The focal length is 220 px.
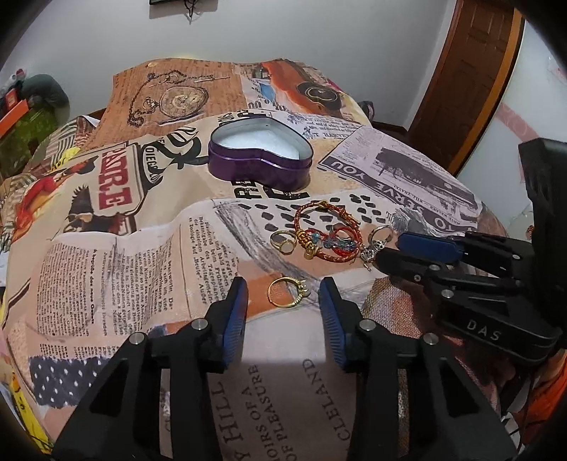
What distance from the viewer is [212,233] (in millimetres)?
145

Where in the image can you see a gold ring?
(287,291)

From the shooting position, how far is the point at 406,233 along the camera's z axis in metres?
0.163

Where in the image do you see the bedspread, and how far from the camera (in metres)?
(106,266), 0.124 metres

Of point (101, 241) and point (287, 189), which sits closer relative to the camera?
point (101, 241)

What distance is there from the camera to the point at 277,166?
186 millimetres

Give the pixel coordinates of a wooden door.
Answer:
[467,78]

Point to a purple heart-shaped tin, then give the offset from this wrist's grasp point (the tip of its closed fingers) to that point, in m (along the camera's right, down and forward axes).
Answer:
(260, 156), offset (-0.021, -0.099, 0.054)

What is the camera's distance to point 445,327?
0.248 ft

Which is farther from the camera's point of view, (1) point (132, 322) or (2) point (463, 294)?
(1) point (132, 322)

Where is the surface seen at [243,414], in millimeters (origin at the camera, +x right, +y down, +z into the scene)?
(-19, 88, 74)

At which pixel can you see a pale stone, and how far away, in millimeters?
(286, 245), 153 millimeters

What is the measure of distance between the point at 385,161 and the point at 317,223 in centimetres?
17.5

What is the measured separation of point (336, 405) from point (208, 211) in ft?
0.500

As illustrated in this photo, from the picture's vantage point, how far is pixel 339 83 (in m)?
1.394

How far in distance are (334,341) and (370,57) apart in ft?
6.272

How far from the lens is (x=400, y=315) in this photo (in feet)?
0.374

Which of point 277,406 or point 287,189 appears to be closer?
point 277,406

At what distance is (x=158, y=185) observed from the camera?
0.186 metres

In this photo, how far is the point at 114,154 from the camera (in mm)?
204

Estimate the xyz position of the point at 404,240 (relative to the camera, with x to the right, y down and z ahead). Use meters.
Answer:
(0.102, 0.010, 0.164)

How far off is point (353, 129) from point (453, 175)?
3.439 ft
